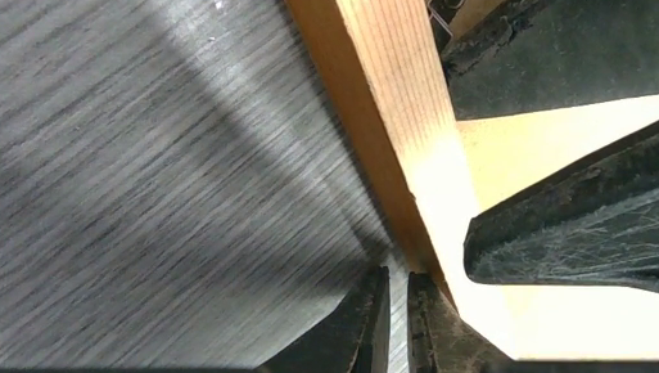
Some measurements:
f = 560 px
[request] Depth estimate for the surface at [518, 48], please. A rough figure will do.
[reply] Roughly 10 cm.
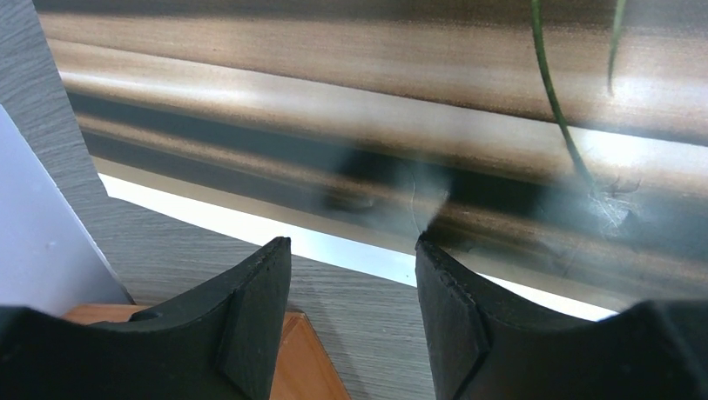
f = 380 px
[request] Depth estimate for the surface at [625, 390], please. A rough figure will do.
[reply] Roughly 4 cm.
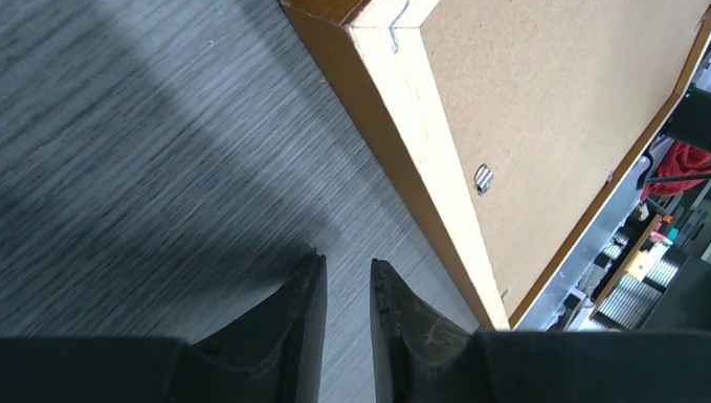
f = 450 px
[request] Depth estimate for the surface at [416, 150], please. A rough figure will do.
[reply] Roughly 12 cm.
